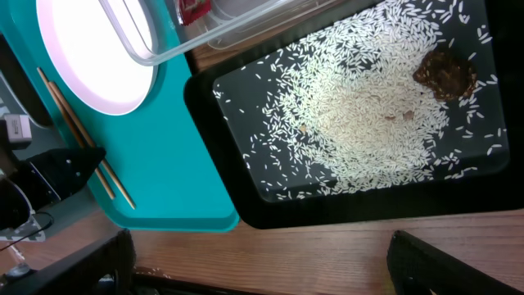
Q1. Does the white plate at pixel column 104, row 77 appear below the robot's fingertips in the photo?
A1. no

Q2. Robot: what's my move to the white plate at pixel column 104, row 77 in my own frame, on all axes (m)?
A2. left by 0.212, then up by 0.008, then forward by 0.290

